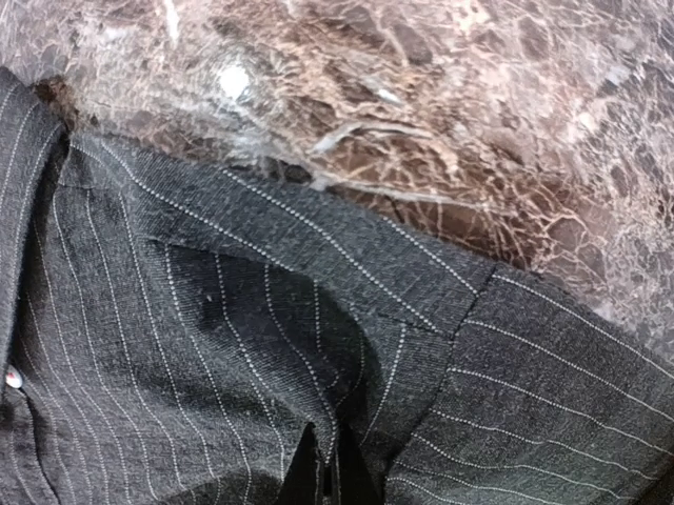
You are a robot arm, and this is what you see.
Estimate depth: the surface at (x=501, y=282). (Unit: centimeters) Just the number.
7.4
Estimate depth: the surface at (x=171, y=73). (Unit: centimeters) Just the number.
8.0
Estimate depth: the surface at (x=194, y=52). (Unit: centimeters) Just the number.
7.8
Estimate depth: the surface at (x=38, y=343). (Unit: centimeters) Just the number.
10.3
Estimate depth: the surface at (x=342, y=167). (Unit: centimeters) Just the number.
7.9
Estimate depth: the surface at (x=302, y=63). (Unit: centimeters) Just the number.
7.5
